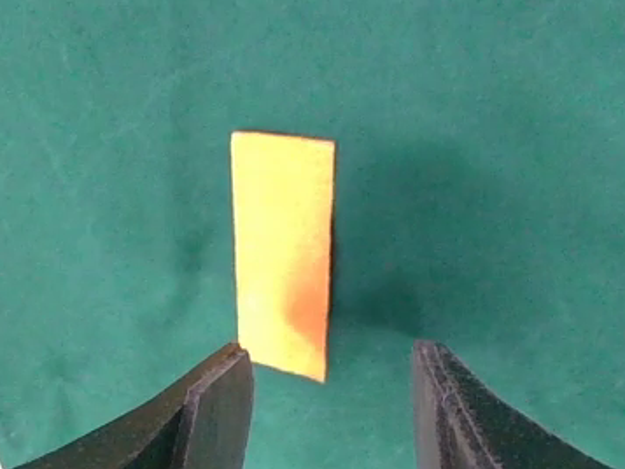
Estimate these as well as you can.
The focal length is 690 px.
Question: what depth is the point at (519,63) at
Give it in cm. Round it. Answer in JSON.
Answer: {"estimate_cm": 13}

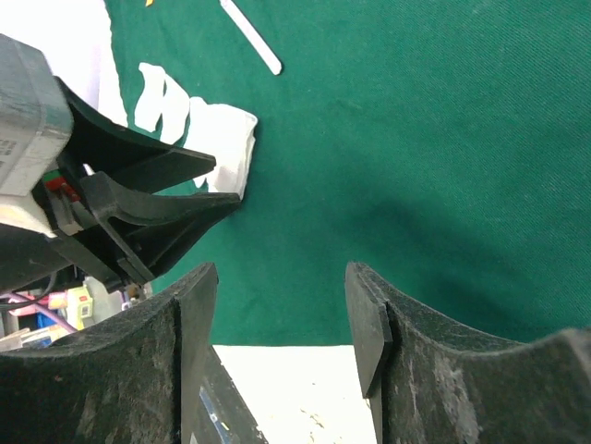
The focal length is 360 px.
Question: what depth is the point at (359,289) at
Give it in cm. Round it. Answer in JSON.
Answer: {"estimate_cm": 12}

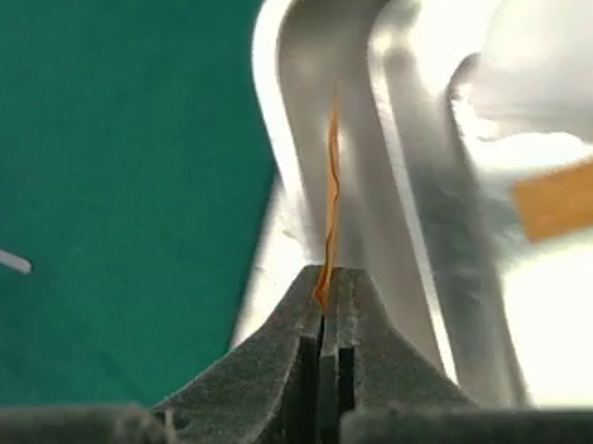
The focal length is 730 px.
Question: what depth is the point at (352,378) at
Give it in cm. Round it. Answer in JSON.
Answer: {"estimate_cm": 9}

